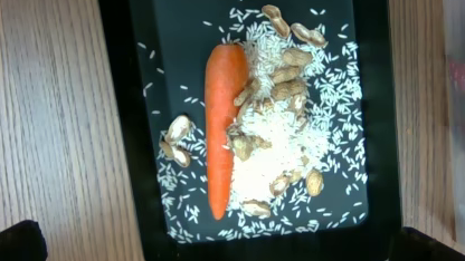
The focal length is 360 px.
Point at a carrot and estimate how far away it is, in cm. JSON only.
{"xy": [228, 69], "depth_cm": 25.5}
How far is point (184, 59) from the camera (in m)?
0.281
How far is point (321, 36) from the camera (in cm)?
27.2
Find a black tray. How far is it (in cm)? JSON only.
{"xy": [352, 247], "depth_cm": 29.5}
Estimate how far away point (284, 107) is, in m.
0.264
